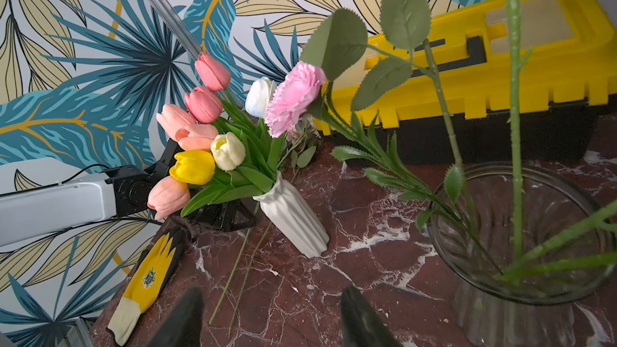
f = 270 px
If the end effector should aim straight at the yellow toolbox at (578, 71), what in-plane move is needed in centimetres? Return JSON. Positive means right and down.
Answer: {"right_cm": 32, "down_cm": -2}
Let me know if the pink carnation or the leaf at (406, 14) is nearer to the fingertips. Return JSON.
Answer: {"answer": "pink carnation"}
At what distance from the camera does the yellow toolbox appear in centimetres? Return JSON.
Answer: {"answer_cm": 29}
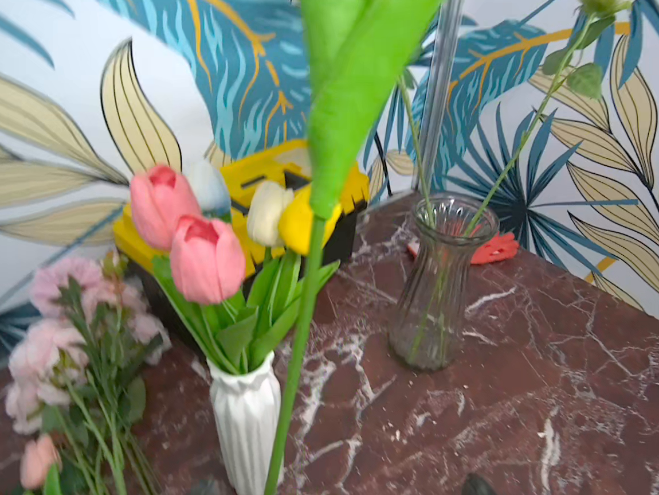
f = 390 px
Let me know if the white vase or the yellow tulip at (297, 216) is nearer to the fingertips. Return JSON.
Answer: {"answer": "yellow tulip"}
